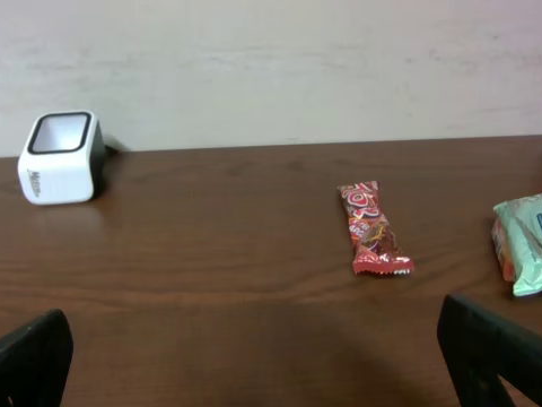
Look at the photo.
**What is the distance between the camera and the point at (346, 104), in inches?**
23.2 inches

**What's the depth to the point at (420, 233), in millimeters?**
407 millimeters

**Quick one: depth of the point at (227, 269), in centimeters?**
35.4 centimeters

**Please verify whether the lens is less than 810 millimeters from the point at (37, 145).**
yes

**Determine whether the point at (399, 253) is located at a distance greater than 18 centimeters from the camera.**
yes

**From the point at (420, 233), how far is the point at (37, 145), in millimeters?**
471 millimeters

